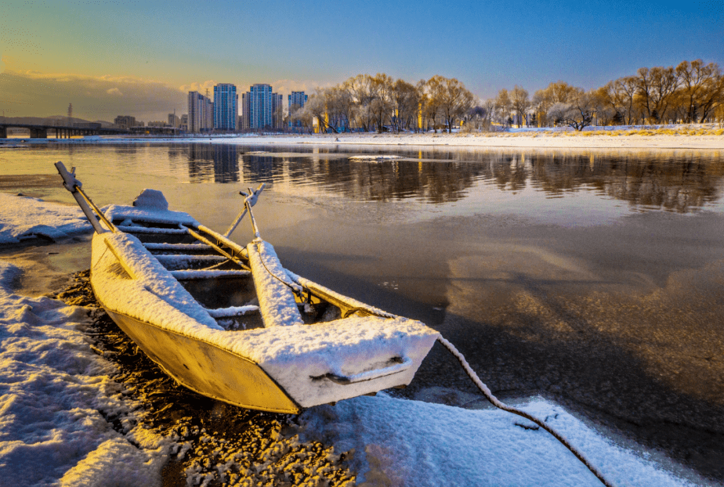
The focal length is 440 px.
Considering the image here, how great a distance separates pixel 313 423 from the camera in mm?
2703

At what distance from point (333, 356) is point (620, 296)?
4256 mm

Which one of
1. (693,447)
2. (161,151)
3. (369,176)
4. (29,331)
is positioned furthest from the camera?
(161,151)

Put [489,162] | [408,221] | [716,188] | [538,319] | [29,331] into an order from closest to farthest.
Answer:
[29,331], [538,319], [408,221], [716,188], [489,162]

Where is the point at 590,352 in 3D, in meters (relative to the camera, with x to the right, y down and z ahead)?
(1.96, 0.93, 3.77)

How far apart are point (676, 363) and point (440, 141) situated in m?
62.6

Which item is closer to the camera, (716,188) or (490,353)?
(490,353)

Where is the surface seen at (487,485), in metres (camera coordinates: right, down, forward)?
(0.65, 1.25, 2.27)

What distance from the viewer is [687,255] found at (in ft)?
21.3

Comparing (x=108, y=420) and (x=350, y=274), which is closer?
(x=108, y=420)

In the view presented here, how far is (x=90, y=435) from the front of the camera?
256cm

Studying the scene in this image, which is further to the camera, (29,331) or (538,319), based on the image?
(538,319)

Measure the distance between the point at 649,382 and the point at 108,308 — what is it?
4.18m

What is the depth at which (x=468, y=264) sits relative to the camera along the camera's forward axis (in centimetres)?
625

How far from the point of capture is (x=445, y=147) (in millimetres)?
53812

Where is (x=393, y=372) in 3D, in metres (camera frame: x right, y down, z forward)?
(0.15, 0.63, 2.16)

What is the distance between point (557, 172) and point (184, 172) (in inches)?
685

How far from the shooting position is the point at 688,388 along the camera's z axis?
3238mm

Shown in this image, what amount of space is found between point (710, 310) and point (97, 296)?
5.95 metres

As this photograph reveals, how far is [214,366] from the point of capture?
2.33 meters

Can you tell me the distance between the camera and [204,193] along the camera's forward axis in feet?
44.5

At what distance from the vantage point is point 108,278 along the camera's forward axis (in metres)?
4.02

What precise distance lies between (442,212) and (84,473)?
8.78 m
